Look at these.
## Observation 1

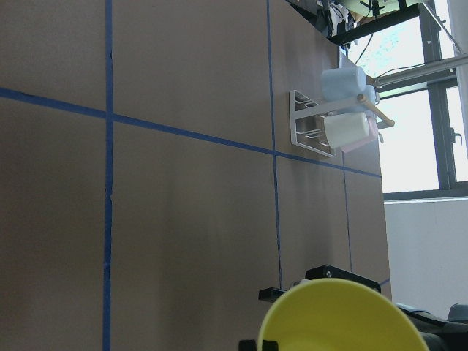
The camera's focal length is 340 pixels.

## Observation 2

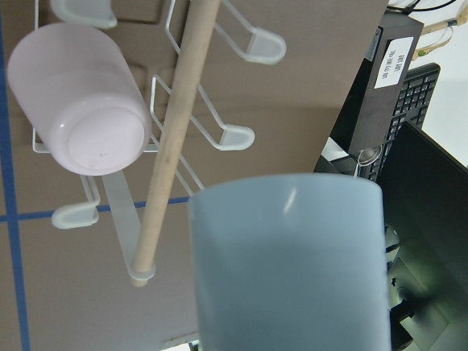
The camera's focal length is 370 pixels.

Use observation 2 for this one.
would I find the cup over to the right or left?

Left.

